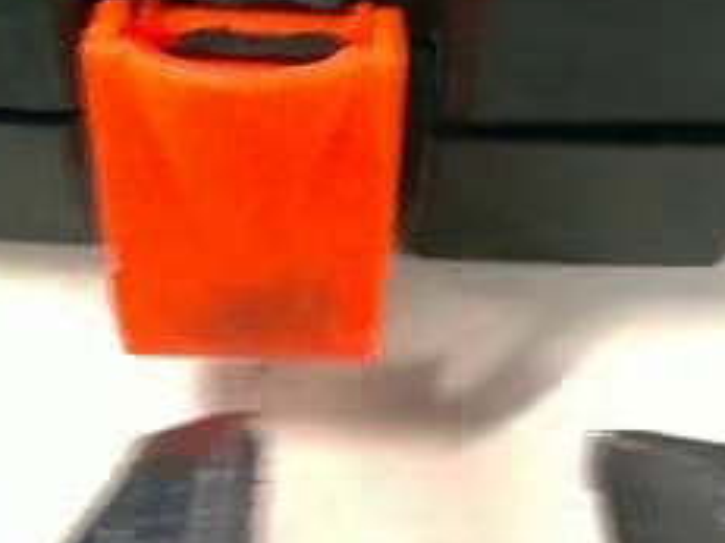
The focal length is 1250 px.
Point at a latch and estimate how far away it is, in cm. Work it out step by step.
Position in the image: (243, 180)
Edges: (89, 152), (406, 152)
Apparent size = 406 − 89 = 317 px
Physical size ≈ 2.8 cm
Distance from the camera = focal length × physical size ÷ apparent size = 1250 × 2.8 ÷ 317 = 11.0 cm
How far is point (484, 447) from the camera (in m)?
0.141
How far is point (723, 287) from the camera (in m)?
0.154
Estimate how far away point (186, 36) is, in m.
0.106
